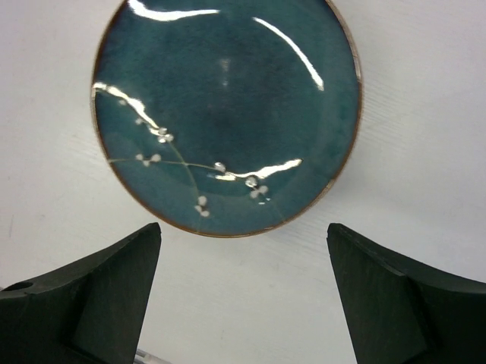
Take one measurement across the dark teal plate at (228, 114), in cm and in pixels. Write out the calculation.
True size ≈ 21.3 cm
Edges: (93, 118), (359, 118)
Size in the image = 359 − 93 = 266 px
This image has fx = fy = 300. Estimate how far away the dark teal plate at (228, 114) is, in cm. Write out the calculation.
Distance = focal length × true size ÷ size in the image = 300 × 21.3 ÷ 266 = 24.0 cm
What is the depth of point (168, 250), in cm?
31.7
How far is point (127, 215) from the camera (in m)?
0.316
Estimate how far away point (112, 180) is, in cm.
31.0
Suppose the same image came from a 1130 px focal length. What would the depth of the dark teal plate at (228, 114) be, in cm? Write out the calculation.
Distance = focal length × true size ÷ size in the image = 1130 × 21.3 ÷ 266 = 90.5 cm
